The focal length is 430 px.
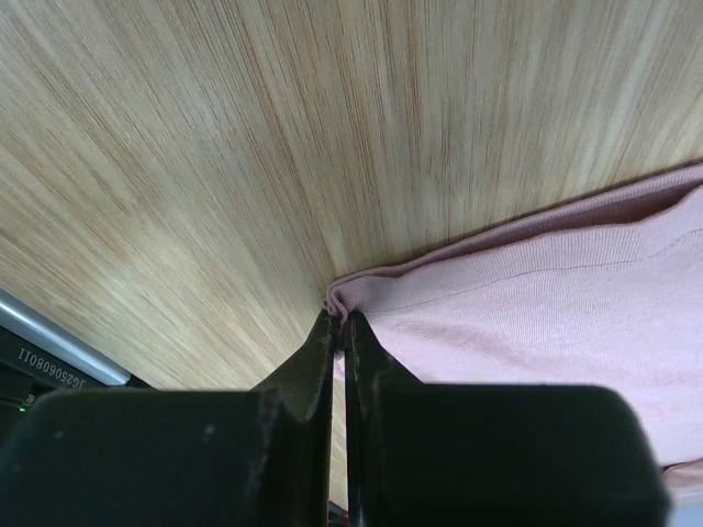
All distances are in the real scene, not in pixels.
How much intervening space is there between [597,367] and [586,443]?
0.630ft

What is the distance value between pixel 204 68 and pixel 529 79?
6.1cm

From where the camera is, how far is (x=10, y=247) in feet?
0.37

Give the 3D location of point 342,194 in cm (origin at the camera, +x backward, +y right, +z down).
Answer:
(-10.4, -0.3, -1.7)

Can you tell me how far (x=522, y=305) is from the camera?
0.481 ft

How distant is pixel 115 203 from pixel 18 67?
34mm

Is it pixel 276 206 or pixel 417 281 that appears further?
pixel 417 281

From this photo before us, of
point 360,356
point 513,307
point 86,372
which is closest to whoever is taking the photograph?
point 360,356

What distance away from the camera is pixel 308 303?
0.14 m

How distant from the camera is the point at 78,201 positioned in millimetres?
101

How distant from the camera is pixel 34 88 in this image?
0.256 feet

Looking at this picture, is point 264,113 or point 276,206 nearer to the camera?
point 264,113

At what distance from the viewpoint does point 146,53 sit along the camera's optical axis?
7.4cm

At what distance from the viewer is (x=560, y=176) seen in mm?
102

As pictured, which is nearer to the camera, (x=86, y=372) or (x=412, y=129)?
(x=412, y=129)

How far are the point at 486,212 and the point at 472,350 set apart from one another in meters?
0.08

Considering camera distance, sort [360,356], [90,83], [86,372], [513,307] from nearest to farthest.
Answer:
[90,83]
[360,356]
[513,307]
[86,372]

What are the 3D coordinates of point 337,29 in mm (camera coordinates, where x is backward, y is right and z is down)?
(-73, -3, -40)

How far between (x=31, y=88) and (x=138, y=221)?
0.120 ft

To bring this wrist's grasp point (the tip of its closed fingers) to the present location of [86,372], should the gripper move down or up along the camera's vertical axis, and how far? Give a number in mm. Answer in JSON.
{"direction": "down", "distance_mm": 26}

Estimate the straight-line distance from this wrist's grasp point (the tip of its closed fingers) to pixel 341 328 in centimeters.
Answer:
1.5

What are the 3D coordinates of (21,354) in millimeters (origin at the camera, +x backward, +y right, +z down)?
(-151, -117, 31)

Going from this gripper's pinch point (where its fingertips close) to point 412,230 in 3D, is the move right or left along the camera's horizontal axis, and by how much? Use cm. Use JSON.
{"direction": "right", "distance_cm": 1.9}

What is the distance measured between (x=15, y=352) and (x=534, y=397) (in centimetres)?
17.6

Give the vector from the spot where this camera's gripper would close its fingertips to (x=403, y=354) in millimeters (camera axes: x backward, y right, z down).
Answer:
(-24, 24, 17)

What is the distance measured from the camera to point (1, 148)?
8.8 cm

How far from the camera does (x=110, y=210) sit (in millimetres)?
103
